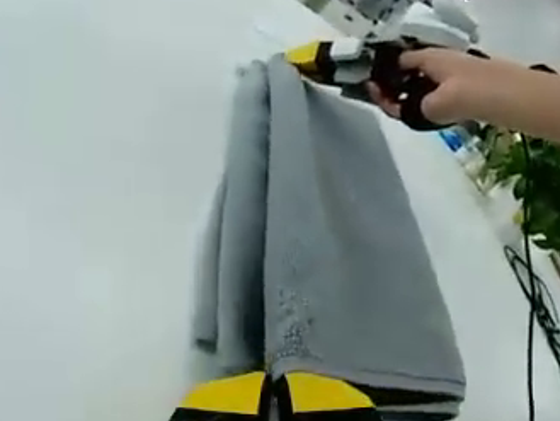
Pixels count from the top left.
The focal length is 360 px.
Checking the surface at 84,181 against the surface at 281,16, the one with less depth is the surface at 84,181.
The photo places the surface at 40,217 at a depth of 13 cm.
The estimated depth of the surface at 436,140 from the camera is 87 cm.
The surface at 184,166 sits 21 cm from the camera.
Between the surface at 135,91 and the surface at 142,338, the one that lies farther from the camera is the surface at 135,91.
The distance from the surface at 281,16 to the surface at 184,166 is 59 cm.
